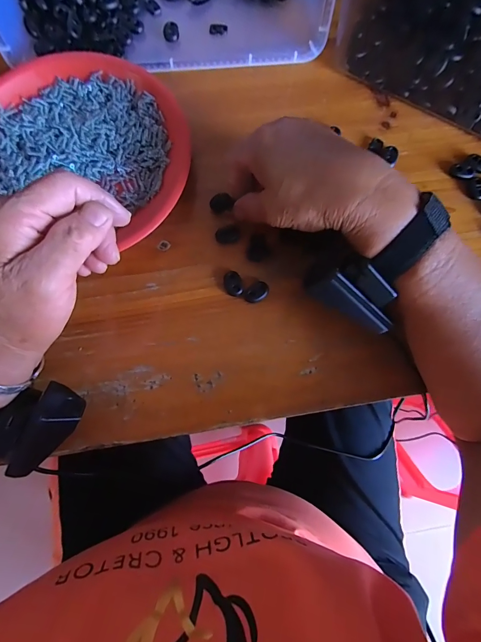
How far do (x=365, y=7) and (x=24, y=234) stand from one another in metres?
0.402

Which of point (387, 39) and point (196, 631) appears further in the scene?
point (387, 39)

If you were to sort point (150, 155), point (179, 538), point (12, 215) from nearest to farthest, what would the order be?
point (12, 215) < point (179, 538) < point (150, 155)

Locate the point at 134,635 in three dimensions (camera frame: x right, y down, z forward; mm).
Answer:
(-58, 172, 190)

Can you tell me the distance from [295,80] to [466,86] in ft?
0.530

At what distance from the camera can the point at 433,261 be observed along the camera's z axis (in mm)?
218

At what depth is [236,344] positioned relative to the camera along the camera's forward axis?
294 millimetres

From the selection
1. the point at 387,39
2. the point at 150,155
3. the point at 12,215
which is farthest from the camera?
the point at 387,39

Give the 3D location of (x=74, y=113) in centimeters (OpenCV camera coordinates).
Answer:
(-14.9, -18.6, 31.1)

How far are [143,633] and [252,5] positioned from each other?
527mm

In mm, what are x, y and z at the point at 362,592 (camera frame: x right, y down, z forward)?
(72, 160, 205)

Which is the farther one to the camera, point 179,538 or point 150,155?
point 150,155

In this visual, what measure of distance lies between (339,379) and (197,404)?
0.121m

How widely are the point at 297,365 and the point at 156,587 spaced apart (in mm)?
181

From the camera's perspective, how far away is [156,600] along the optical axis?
20.6 centimetres

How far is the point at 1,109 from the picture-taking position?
307 millimetres

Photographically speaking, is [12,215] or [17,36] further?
[17,36]

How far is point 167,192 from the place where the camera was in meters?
0.294

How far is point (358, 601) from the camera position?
0.645 feet

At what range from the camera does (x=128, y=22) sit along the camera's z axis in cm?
34.1

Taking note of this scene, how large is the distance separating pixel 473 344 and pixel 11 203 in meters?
0.281

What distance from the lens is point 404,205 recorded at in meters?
0.212

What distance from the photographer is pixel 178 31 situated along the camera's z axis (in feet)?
1.117
